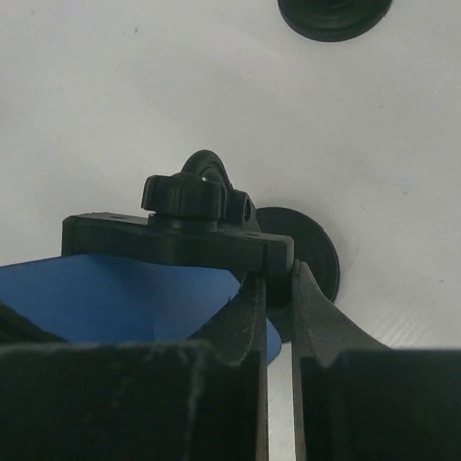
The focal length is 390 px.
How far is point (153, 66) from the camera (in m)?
0.392
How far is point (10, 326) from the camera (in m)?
0.081
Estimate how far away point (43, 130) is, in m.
0.395
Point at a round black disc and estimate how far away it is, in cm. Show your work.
Position in the image: (335, 3)
Edge pixels: (280, 10), (387, 10)
Size in pixels = 387 - 280 = 107 px
True size ≈ 10.0 cm
Distance from the camera = focal length · true size / size in pixels = 390 · 10.0 / 107 = 36.4 cm
